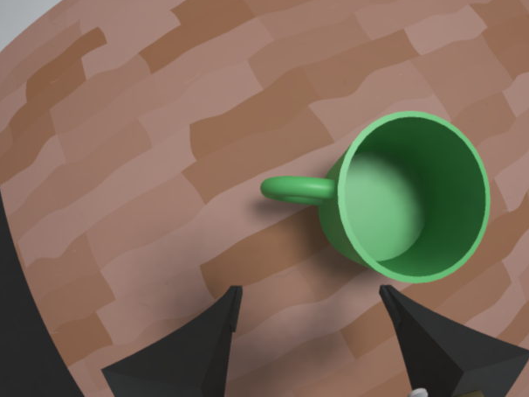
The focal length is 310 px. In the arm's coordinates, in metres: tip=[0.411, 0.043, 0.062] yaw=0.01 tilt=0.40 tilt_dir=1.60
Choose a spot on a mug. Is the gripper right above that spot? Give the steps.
Mug: at (400, 198)
Going straight down, the gripper lands at: (302, 269)
Gap right in the picture ≈ 0.068 m
Gap up in the picture ≈ 0.048 m
Picture right, in the arm's axes = (cos(yaw), sin(yaw)) = (cos(0.01), sin(0.01)) = (1.000, 0.010)
Picture up, in the arm's axes = (-sin(yaw), cos(yaw)) = (-0.010, 1.000)
Move = gap right · picture right + gap up · picture up = 0.068 · (1.000, 0.010) + 0.048 · (-0.010, 1.000) = (0.068, 0.049) m
Goal = tip + move = (0.411, 0.043) + (0.068, 0.049) = (0.479, 0.092) m
Distance to move = √(0.068² + 0.049²) = 0.084 m
Lined up (within 0.02 m)? 0.084 ≥ 0.02, so no
